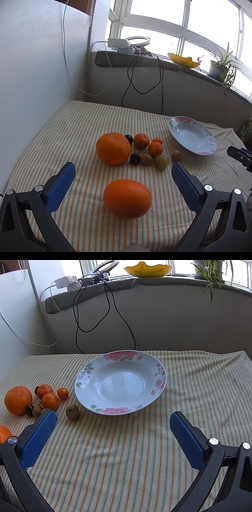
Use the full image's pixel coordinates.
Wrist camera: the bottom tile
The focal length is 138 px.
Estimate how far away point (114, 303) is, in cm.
47.1
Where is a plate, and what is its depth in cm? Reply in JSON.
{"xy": [120, 383], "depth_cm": 28.8}
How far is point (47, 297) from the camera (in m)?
0.561
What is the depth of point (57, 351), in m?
0.709
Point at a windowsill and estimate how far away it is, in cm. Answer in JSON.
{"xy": [155, 282], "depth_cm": 39.0}
